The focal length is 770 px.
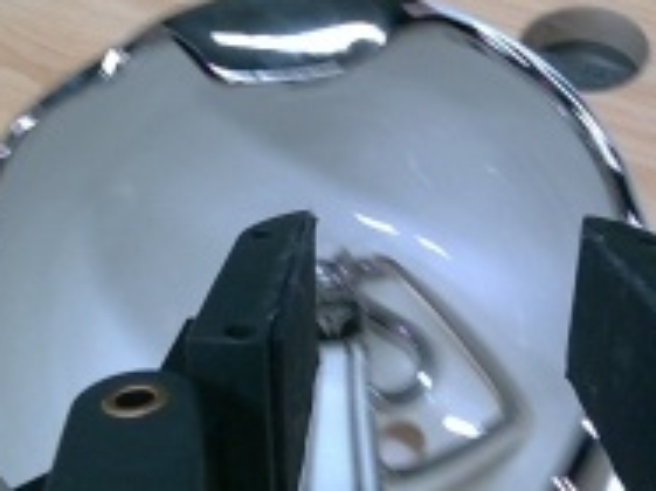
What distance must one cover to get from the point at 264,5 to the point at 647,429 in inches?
3.95

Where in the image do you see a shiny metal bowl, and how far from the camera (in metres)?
(173, 233), 0.202 metres

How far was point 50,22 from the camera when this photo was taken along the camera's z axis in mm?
353

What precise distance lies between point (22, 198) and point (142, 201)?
36 millimetres

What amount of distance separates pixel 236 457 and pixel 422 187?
0.121m

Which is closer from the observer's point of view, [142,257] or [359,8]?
[359,8]

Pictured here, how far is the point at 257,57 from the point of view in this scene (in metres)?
0.136

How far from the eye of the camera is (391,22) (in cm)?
13.6

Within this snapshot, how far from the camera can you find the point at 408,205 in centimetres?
19.2

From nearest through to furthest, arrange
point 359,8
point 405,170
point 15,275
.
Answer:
point 359,8 < point 15,275 < point 405,170

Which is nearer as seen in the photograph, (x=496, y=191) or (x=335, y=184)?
(x=496, y=191)

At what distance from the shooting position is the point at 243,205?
206 millimetres

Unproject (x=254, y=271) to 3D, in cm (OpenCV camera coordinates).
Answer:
(-0.8, 0.3, 8.9)

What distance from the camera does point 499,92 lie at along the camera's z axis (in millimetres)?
151

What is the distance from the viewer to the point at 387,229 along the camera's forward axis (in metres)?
0.196

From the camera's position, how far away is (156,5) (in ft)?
1.140

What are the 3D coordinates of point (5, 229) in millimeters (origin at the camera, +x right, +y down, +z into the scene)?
(-65, -3, 161)

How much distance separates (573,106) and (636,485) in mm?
75
